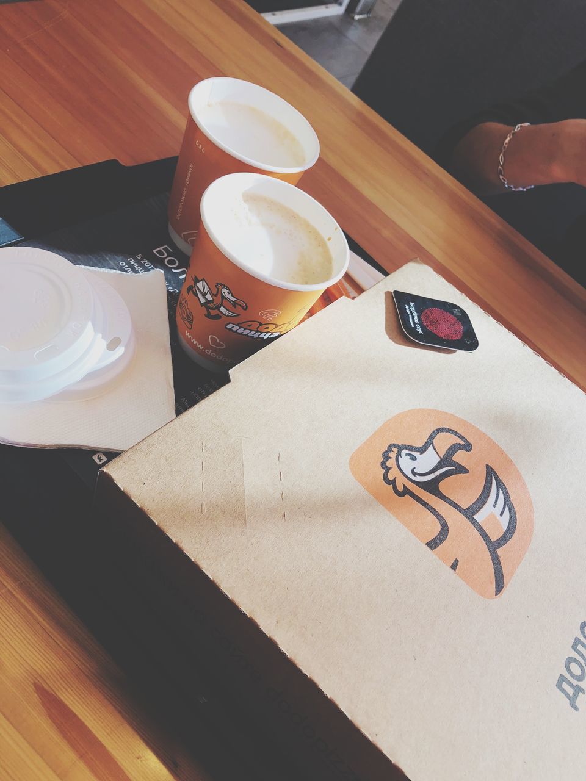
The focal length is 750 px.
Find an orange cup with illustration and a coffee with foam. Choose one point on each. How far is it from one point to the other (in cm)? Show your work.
Orange cup with illustration: at (254, 267), depth ≈ 35.0 cm
Coffee with foam: at (278, 241), depth ≈ 36.6 cm
Offset in the image plane ≈ 1.8 cm
Depth offset = 36.6 − 35.0 = 1.6 cm
Straight-line distance = √(offset in the image plane² + depth offset²) = √(1.8² + 1.6²) = 2.4 cm
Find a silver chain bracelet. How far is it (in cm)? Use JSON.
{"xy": [502, 159], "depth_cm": 71.6}
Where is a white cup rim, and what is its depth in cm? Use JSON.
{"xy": [286, 190], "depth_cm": 36.7}
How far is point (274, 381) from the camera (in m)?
0.318
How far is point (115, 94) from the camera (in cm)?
49.4
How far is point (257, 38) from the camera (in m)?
0.600
